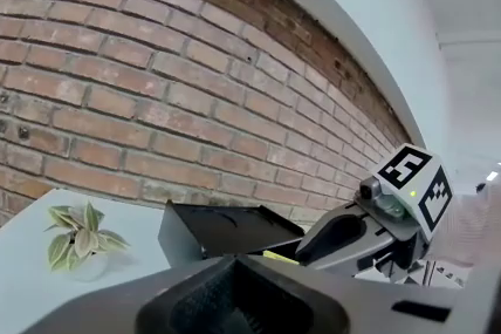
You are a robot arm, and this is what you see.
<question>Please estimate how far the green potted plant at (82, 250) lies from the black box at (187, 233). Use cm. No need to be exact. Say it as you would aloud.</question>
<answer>Twelve centimetres</answer>
